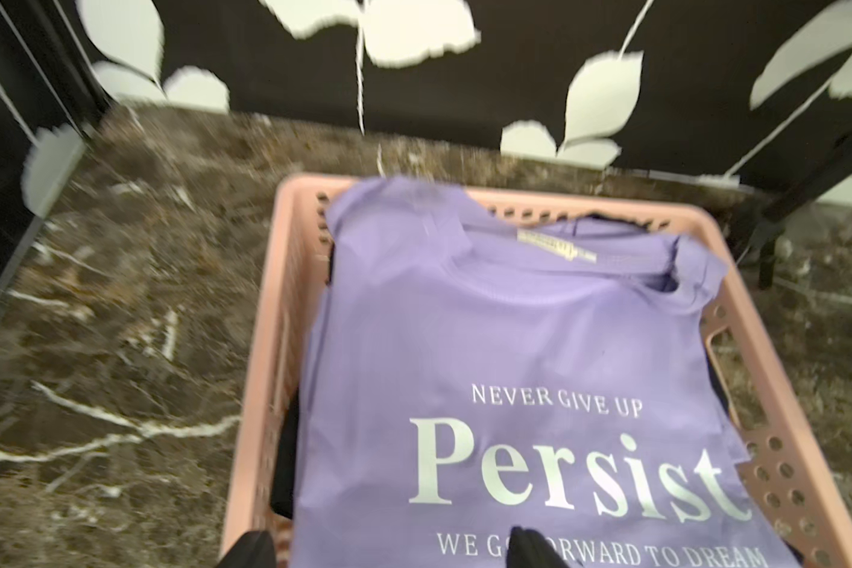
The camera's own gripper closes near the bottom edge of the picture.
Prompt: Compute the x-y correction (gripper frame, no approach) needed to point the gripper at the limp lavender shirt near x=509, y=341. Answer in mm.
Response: right: 78mm and down: 46mm

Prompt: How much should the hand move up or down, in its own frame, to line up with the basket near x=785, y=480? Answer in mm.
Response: down: 107mm

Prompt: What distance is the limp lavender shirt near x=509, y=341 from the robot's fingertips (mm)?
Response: approximately 194mm

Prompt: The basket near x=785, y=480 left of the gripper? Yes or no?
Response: no

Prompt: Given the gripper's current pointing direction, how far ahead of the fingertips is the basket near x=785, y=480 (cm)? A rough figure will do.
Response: approximately 12cm

